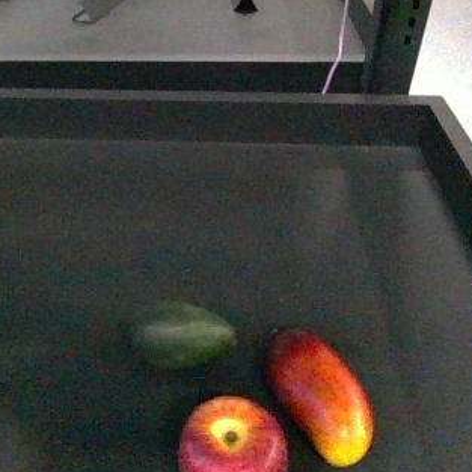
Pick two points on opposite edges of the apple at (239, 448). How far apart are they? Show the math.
True size ≈ 7.8 cm
Edge pixels: (178, 448), (287, 448)
Apparent size = 287 − 178 = 109 px
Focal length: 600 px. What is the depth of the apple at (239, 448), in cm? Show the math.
Depth = focal length × true size ÷ apparent size = 600 × 7.8 ÷ 109 = 42.9 cm
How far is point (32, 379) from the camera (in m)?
0.535
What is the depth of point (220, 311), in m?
0.595
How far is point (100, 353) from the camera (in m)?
0.555
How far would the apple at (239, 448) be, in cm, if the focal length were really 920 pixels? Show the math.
Depth = focal length × true size ÷ apparent size = 920 × 7.8 ÷ 109 = 65.8 cm
